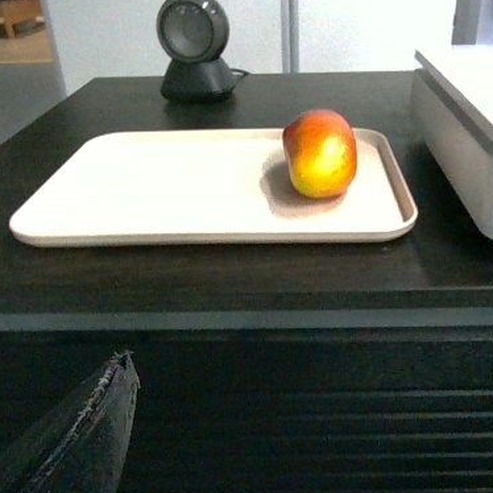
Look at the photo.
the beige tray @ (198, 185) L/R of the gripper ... left
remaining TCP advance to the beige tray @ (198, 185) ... 0.36 m
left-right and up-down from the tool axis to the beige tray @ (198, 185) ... 0.10 m left, 0.12 m down
